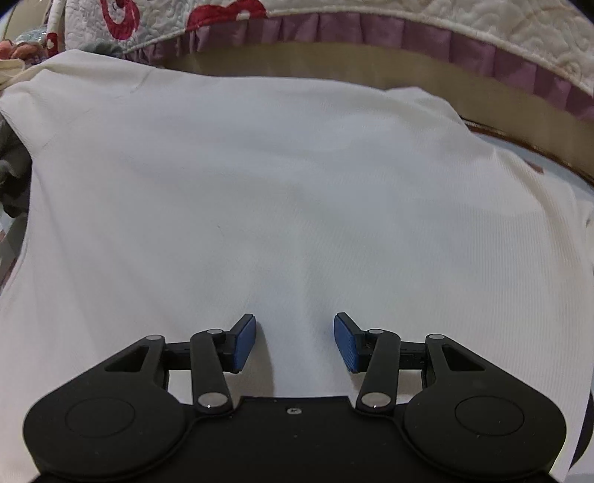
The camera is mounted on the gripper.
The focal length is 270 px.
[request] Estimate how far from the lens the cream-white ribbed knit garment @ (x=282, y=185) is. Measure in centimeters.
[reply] 21.4 cm.
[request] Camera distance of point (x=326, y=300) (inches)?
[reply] 6.6 in.
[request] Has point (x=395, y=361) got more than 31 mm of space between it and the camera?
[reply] Yep.
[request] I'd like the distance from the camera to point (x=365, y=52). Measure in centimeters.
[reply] 29.6 cm.
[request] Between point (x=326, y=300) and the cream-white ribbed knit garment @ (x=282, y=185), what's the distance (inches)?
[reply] 3.9 in.
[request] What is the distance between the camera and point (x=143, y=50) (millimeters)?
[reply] 403 mm.
